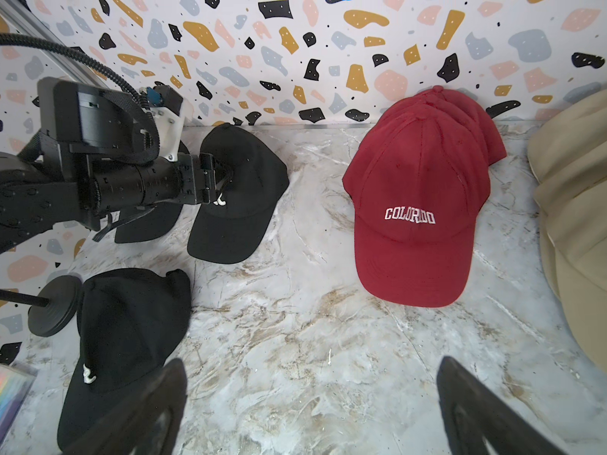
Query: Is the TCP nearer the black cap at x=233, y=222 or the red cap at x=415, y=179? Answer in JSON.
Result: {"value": "red cap"}
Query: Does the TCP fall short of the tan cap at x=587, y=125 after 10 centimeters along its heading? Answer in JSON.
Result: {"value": true}
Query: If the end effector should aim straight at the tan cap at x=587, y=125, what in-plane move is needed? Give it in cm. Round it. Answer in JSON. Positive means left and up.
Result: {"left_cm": -34, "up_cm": 5}
